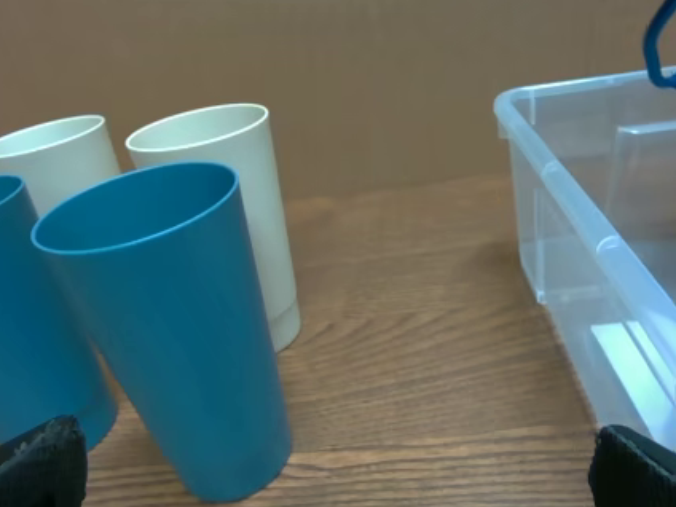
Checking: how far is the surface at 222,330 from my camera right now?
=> Approx. 22.7cm.
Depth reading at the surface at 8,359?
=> Approx. 27.7cm.
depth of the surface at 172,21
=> Approx. 53.9cm.
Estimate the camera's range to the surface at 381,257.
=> Approx. 47.8cm.
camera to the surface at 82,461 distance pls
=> Approx. 9.4cm.
